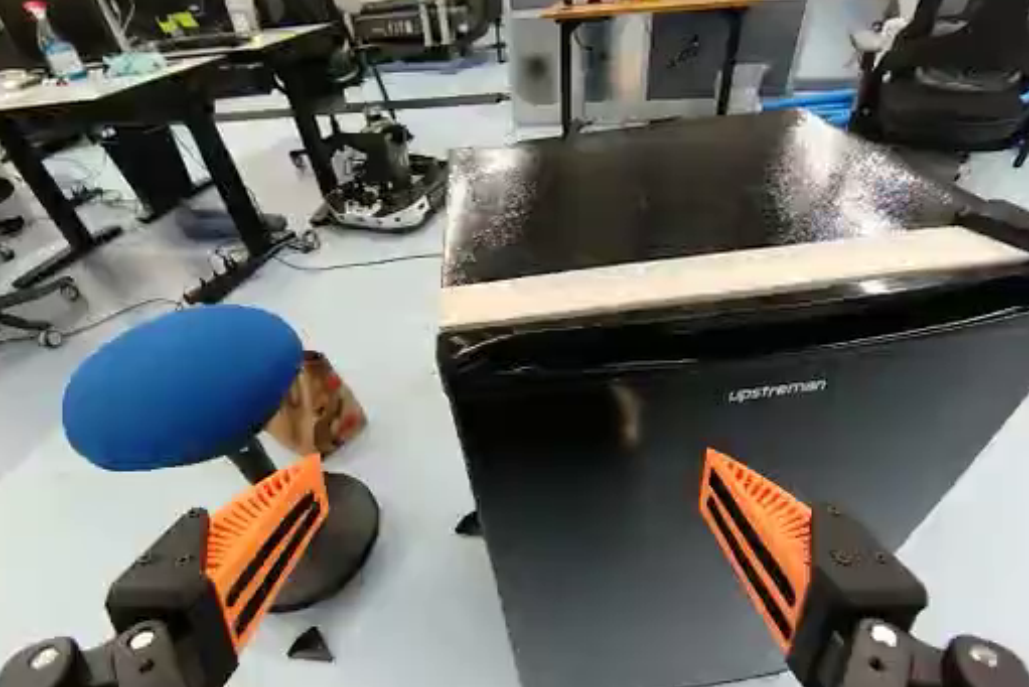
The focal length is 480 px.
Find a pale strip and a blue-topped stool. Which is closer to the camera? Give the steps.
Pale strip: pixel (653, 285), depth ≈ 34.0 cm
Blue-topped stool: pixel (182, 389), depth ≈ 60.7 cm
Compare the depths: 34.0 < 60.7
Answer: pale strip
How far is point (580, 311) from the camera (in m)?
0.325
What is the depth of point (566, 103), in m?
2.803
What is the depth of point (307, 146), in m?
2.251
